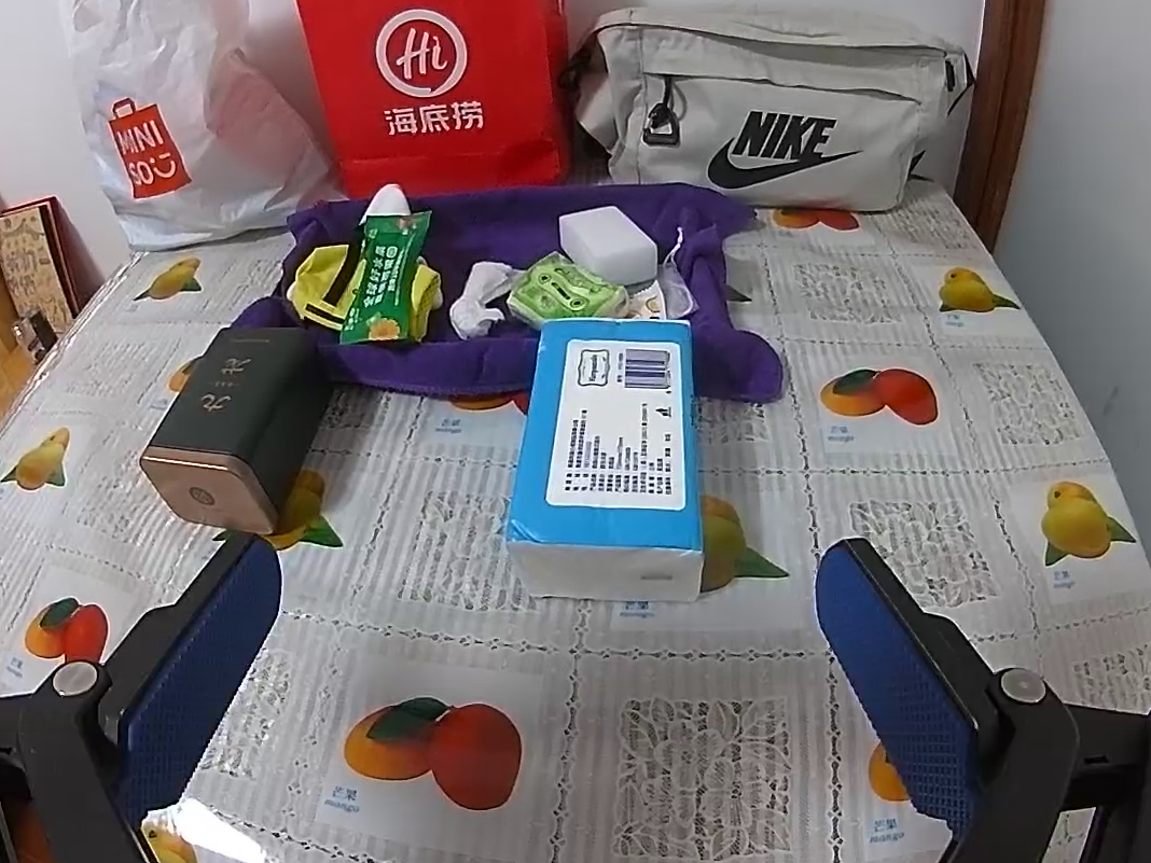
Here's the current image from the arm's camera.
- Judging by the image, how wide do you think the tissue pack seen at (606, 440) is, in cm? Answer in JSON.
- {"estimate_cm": 8.8}
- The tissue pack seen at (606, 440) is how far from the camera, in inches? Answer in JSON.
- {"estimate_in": 12.8}
